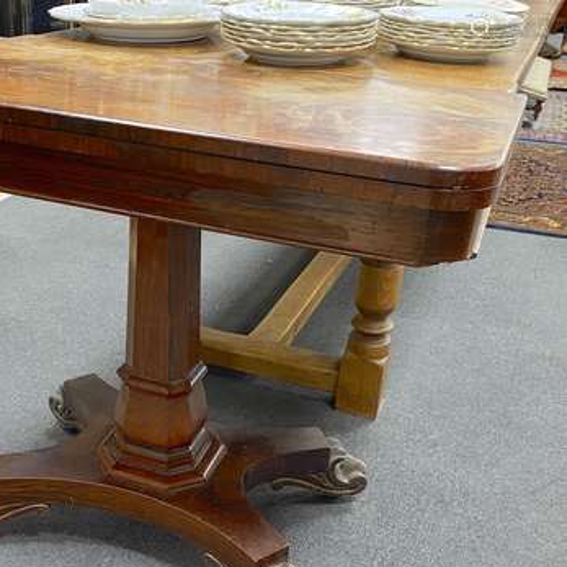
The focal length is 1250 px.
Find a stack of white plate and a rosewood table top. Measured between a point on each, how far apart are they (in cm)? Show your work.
Stack of white plate: pixel (450, 31), depth ≈ 188.1 cm
Rosewood table top: pixel (185, 183), depth ≈ 146.7 cm
Offset in the image plane ≈ 49.4 cm
Depth offset = 188.1 - 146.7 = 41.4 cm
Straight-line distance = √(offset in the image plane² + depth offset²) = √(49.4² + 41.4²) = 64.5 cm
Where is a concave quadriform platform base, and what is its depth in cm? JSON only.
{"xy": [175, 513], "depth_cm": 185.3}
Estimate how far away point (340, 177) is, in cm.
138.4
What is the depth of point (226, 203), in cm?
145.9
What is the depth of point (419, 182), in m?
1.357
